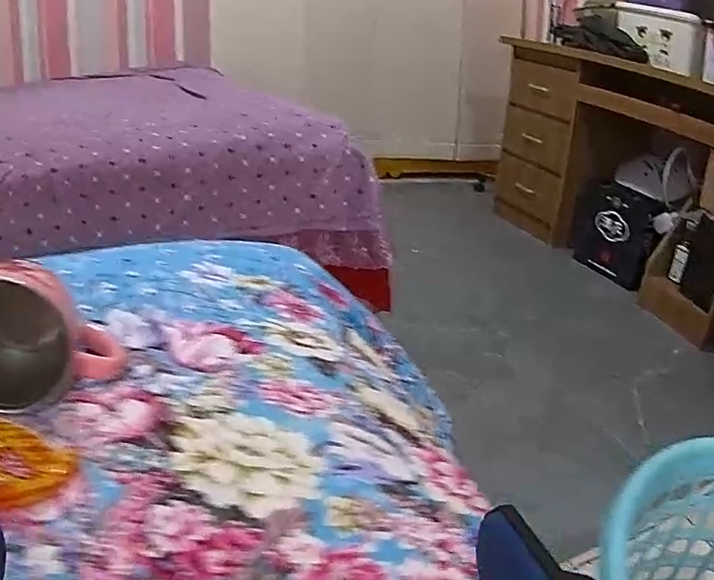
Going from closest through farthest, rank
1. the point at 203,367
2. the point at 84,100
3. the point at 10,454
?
1. the point at 10,454
2. the point at 203,367
3. the point at 84,100

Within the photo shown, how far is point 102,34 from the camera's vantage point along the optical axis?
243.0 centimetres

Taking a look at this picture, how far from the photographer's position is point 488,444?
1.06 meters

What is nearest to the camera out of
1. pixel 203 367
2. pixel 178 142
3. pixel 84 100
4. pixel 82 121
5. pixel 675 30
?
pixel 203 367

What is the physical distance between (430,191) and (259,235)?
5.418 ft

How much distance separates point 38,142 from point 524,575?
1.06 metres

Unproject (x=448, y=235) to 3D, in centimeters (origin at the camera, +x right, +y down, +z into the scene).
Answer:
(33.8, -20.1, 209.8)

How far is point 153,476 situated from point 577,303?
1644mm

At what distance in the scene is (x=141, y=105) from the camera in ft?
4.16

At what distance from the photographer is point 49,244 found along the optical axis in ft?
2.86

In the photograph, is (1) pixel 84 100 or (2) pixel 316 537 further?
(1) pixel 84 100

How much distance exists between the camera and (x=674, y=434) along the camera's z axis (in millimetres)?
1140

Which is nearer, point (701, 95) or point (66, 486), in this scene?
point (66, 486)

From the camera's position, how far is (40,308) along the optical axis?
10.90 inches

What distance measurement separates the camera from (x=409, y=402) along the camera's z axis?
0.33 metres

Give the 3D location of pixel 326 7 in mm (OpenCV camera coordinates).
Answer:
(-77, -1197, 2265)

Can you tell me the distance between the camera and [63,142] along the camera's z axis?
91.3 centimetres

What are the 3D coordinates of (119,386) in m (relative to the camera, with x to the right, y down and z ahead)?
(-0.128, 0.051, 0.293)

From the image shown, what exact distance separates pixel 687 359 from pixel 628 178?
2.493 ft

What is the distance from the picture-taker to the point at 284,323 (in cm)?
36.5

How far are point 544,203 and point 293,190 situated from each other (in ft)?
4.51

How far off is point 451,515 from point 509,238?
1998 millimetres

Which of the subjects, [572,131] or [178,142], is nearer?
[178,142]
